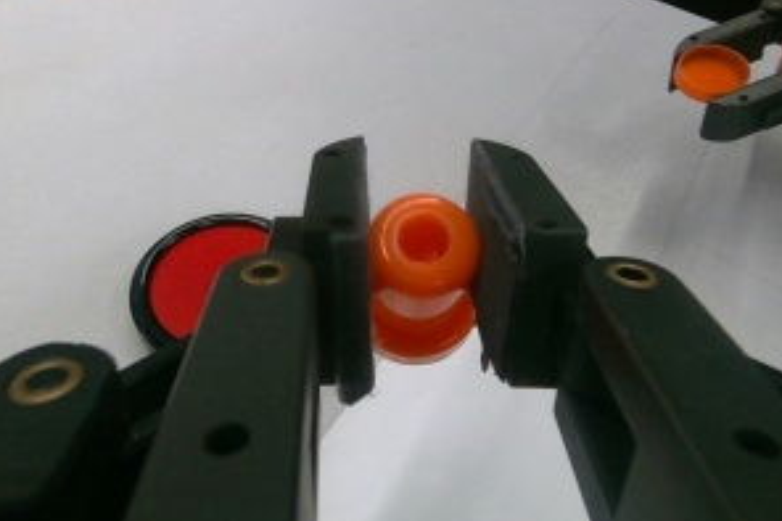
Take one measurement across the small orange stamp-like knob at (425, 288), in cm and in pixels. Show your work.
Actual size ≈ 3.0 cm
Opposite edges: (425, 197), (425, 360)
Size in the image = 360 − 197 = 163 px
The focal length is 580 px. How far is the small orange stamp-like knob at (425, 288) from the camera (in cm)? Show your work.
Depth = focal length × actual size ÷ size in the image = 580 × 3.0 ÷ 163 = 10.7 cm
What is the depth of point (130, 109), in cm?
27.9
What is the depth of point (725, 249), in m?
0.272
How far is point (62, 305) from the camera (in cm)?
20.7
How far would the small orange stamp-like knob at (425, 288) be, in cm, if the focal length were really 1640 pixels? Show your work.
Depth = focal length × actual size ÷ size in the image = 1640 × 3.0 ÷ 163 = 30.2 cm
